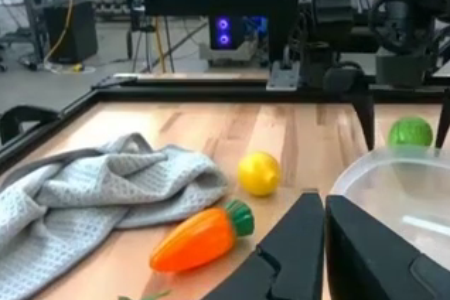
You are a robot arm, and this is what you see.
Quick one: is the orange carrot under 2cm wide? Yes or no?
No.
At what distance from the camera does the grey cloth appear, in centimetres?
The depth is 42.6cm.
how long is the thing, the orange carrot
I need it in centimetres.
My estimate is 8.9cm.
I need the width of the yellow lemon. I need it in centimetres.
Best guess: 4.3cm.
What's the depth to the yellow lemon, in centimetres?
Depth: 45.5cm.
